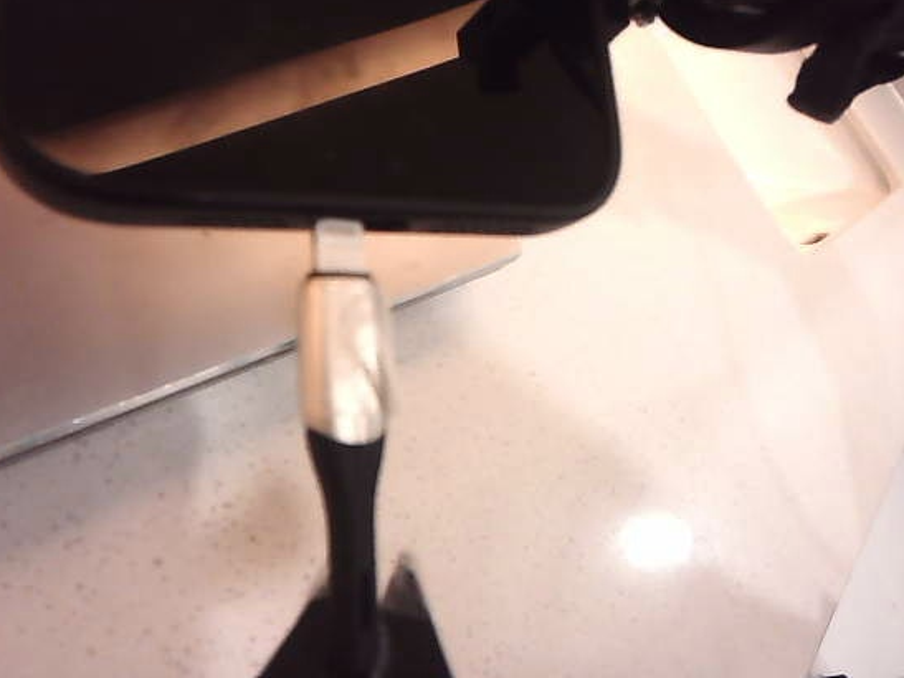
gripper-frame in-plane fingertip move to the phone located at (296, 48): Left by 0.3 in; up by 2.4 in.
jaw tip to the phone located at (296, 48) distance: 2.6 in.
